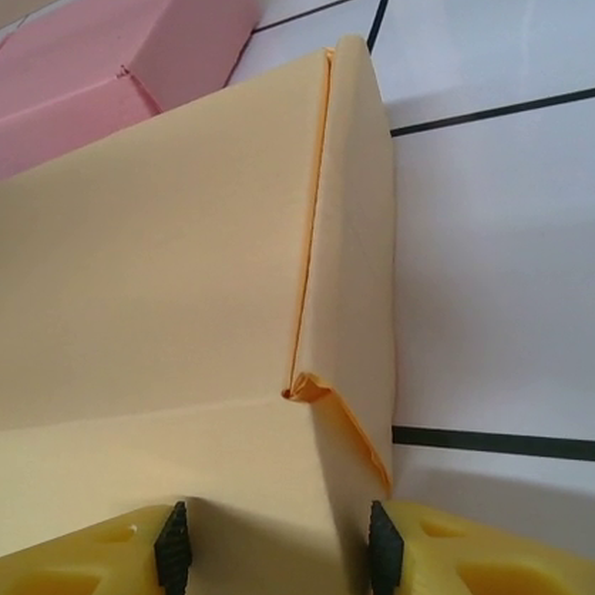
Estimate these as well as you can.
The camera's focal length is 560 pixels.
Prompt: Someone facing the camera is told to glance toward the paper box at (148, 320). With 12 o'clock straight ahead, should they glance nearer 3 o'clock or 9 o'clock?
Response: 3 o'clock

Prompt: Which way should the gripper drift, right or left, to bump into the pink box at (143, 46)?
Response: left

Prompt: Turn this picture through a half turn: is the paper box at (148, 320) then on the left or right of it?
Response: right

